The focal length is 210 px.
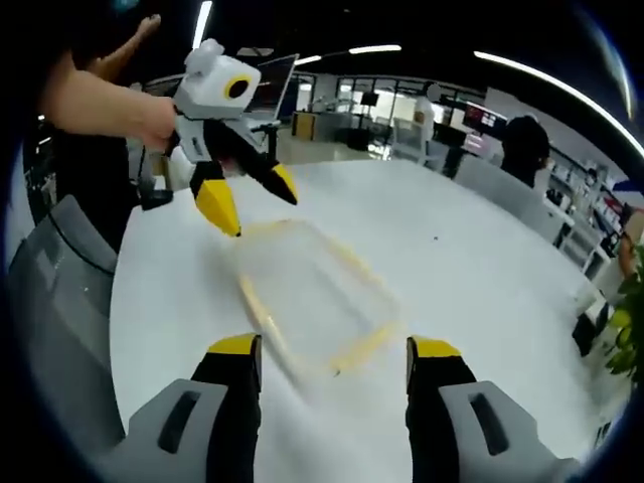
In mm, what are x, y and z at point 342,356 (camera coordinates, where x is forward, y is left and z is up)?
(200, -12, -116)

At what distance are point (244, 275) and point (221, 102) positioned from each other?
21.8cm

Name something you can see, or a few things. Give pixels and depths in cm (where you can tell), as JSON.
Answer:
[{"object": "container", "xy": [314, 294], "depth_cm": 26.4}, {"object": "grey chair", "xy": [60, 292]}]

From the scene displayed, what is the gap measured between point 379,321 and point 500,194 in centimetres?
91.7

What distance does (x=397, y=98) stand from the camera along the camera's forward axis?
166.91 inches

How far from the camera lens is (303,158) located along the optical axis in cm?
346.5

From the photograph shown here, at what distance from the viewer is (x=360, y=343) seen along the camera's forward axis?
21.4 centimetres

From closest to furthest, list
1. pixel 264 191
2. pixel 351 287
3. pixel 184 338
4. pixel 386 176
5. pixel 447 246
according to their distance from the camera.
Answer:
pixel 184 338 < pixel 351 287 < pixel 447 246 < pixel 264 191 < pixel 386 176

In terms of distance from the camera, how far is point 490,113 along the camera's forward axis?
1942 mm

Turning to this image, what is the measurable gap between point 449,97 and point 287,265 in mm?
6070

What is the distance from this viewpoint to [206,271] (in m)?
0.270

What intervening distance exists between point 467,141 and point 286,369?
3.542 m

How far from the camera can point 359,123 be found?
463.1 cm

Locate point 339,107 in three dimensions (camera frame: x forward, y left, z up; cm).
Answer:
(474.6, -23.4, 362.0)

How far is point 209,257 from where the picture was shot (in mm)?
294

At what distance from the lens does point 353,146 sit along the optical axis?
15.485ft

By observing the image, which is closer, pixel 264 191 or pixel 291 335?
pixel 291 335

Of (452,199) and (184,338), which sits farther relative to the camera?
(452,199)
